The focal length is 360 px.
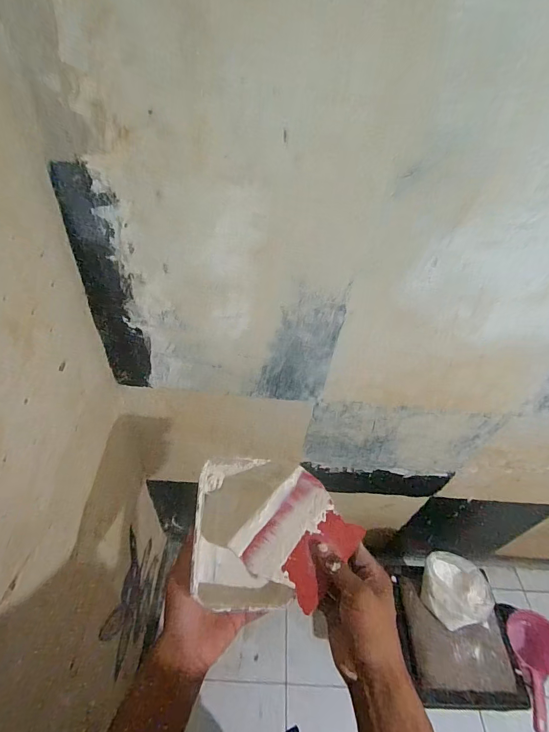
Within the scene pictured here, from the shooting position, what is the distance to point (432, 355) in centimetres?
62.6

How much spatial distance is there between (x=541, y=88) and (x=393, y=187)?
158mm

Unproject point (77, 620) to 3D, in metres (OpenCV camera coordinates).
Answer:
(-0.340, 0.439, 0.624)

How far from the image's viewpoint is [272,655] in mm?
1117

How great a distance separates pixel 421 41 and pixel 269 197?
0.203m

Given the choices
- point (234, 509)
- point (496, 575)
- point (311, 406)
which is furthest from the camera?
point (496, 575)

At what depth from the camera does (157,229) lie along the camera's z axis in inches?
18.90

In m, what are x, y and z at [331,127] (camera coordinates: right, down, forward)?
(0.062, -0.259, 0.394)

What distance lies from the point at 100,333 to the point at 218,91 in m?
0.403

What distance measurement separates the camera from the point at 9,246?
0.380 m

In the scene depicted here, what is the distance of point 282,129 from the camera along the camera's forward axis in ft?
1.296

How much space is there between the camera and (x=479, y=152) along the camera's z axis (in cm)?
40.6

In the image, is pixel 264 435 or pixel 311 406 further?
pixel 264 435

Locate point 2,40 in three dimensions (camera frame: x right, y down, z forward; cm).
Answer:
(-25.7, -30.7, 34.2)

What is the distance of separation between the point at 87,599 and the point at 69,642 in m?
0.072

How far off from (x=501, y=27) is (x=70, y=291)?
1.827 feet

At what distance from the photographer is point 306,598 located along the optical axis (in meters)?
0.369

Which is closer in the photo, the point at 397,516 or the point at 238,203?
the point at 238,203

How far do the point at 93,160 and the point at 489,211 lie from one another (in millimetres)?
482

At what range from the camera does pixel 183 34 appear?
34.4 cm

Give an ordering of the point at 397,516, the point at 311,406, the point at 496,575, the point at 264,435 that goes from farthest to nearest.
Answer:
the point at 496,575, the point at 397,516, the point at 264,435, the point at 311,406

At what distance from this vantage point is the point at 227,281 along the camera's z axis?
0.535 m

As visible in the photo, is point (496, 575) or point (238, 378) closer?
point (238, 378)
